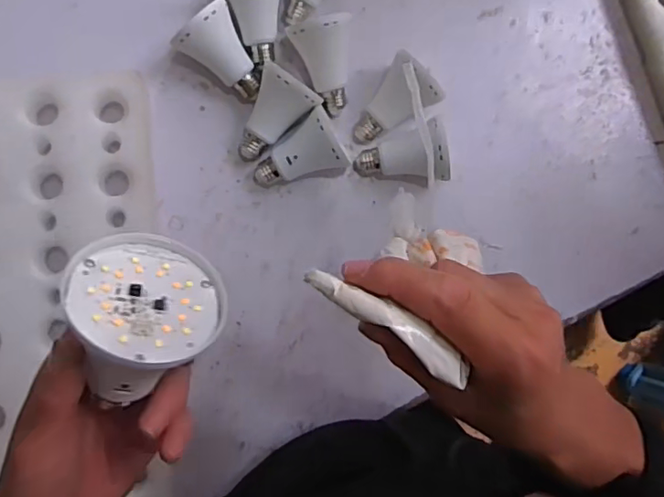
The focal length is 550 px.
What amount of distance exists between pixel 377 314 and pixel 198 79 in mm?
422

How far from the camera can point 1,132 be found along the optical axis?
505mm

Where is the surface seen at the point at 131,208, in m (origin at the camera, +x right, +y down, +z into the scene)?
(-0.188, -0.037, 0.518)

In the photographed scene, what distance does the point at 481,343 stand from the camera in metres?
0.21

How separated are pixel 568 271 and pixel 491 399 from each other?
1.397ft

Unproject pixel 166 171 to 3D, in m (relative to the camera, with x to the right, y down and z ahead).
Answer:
(-0.166, -0.078, 0.557)

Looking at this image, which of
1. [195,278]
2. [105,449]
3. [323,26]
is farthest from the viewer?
[323,26]

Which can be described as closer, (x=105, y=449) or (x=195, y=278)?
(x=195, y=278)

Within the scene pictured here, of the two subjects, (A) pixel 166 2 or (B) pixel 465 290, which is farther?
(A) pixel 166 2

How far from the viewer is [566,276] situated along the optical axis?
60.5cm

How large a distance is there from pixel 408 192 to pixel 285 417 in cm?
26.3

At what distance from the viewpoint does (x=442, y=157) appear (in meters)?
0.53

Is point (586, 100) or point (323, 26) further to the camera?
point (586, 100)

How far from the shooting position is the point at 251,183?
56.3 cm

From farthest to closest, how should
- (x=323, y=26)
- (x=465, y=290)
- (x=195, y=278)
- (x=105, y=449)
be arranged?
(x=323, y=26)
(x=105, y=449)
(x=195, y=278)
(x=465, y=290)

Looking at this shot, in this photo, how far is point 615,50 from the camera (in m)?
0.61

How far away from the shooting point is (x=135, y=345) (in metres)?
0.22

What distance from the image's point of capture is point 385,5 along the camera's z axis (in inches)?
22.91

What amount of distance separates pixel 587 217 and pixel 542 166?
0.08 metres

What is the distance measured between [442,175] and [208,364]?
29.7 cm

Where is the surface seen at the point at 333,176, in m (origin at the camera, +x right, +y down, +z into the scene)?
(0.001, -0.074, 0.574)

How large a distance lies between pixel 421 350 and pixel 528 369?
0.135 feet

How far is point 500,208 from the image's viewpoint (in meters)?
0.60
